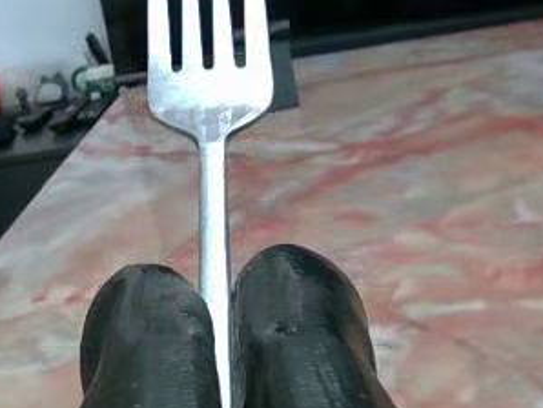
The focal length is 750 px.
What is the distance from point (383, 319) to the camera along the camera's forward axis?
35.6cm

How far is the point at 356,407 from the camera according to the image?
67 mm

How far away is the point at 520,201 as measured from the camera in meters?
0.46

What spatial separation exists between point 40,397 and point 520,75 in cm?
55.0

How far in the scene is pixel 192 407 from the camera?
0.07 metres

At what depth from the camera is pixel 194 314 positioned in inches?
3.46

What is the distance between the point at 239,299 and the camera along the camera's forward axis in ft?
0.32

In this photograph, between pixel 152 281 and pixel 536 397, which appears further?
pixel 536 397

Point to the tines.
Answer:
(223,6)

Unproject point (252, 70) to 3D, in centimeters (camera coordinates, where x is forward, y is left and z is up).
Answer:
(14.2, 0.4, 2.5)

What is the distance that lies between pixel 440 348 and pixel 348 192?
198 mm

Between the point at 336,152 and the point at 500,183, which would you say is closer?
the point at 500,183

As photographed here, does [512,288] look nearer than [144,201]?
Yes

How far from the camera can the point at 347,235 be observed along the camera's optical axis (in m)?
0.45

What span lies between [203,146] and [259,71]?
2.0 centimetres

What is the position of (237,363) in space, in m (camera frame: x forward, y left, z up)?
(0.084, 0.004, -0.018)

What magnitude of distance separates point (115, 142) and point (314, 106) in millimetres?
197

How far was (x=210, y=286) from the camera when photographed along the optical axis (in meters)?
0.11
